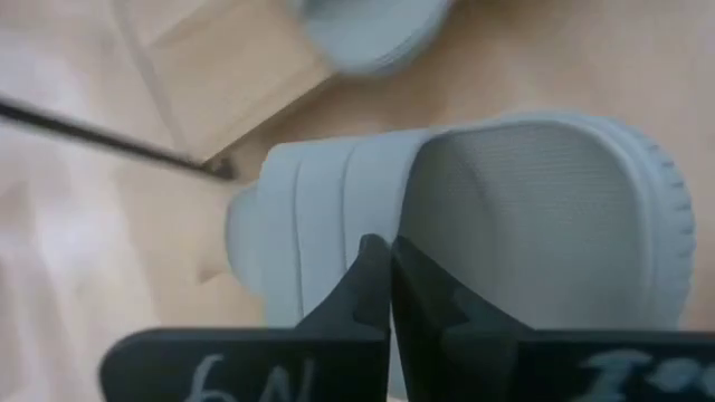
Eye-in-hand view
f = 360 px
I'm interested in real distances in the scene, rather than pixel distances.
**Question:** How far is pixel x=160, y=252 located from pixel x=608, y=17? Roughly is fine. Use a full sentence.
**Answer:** Pixel x=608, y=17 lies at a distance from pixel x=160, y=252 of about 38 cm.

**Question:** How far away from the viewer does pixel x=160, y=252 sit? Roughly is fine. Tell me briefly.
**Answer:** In camera coordinates, pixel x=160, y=252 has a depth of 31 cm.

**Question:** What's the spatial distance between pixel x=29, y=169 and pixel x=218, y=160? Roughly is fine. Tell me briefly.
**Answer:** The distance from pixel x=29, y=169 to pixel x=218, y=160 is 25 cm.

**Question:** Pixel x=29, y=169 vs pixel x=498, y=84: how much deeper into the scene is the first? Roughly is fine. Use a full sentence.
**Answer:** From the viewpoint, pixel x=29, y=169 is farther than pixel x=498, y=84 by approximately 10 cm.

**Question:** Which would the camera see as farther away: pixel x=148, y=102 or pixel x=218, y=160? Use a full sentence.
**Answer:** In terms of distance to the camera, between pixel x=148, y=102 and pixel x=218, y=160 the larger belongs to pixel x=148, y=102.

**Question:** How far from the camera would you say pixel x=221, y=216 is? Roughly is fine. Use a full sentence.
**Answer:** From where the picture was taken, pixel x=221, y=216 is about 30 cm away.

